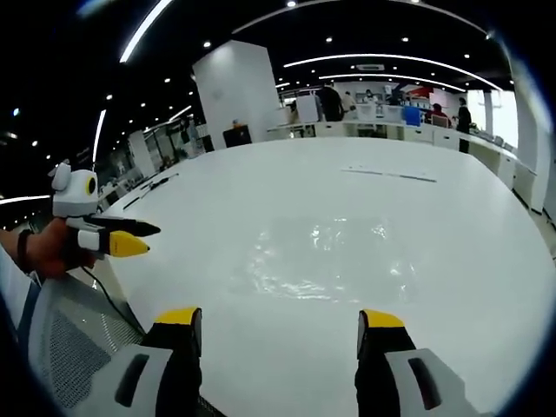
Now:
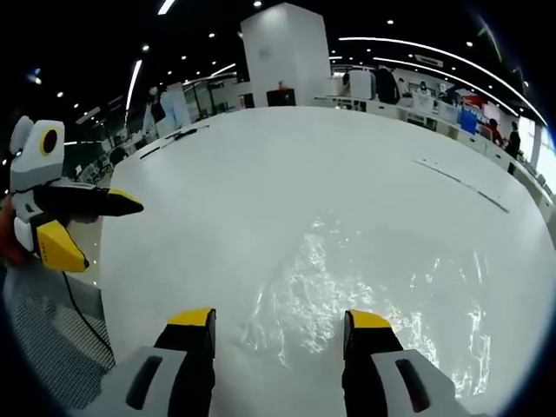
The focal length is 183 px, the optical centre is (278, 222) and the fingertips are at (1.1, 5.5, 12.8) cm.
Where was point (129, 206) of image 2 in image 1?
[151, 229]
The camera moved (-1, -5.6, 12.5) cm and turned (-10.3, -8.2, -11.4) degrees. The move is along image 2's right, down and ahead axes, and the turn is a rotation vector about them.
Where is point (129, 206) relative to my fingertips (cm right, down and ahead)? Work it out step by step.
Match in image 1: (151, 229)
Lens distortion: too large to triangulate
Depth by eye: about 13.7 cm
Right of the camera: about -14.9 cm
Down from the camera: about -1.7 cm
Offset = (right, down, depth) - fingertips = (-14.9, -1.7, 13.7) - (1.1, 5.5, 12.8) = (-16.0, -7.2, 0.9) cm
Between the fingers? no
